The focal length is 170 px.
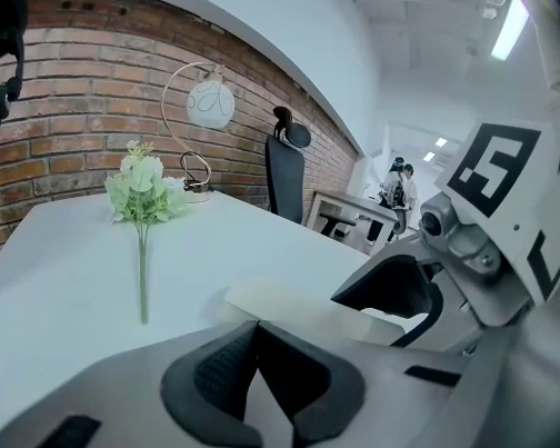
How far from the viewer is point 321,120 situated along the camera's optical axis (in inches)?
51.49

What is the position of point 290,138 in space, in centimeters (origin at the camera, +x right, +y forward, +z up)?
(5.8, 78.5, 41.7)

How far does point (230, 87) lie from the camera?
2.002 feet

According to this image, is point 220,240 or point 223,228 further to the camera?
point 223,228

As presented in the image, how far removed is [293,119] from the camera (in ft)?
3.372

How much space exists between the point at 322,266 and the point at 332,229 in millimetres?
923

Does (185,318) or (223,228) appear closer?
(185,318)

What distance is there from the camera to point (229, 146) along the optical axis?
72.7 centimetres

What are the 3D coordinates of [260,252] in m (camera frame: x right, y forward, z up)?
(-0.030, 0.256, -0.045)

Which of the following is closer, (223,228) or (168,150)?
(223,228)

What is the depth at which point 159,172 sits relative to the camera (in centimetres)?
26.2

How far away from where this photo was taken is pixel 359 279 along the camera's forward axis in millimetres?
151

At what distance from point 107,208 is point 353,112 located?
200.4cm

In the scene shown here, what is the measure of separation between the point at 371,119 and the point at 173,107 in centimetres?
267.4

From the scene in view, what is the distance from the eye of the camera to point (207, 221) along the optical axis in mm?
319

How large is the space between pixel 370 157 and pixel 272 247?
2.910 metres

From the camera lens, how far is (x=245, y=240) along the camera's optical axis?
283 mm

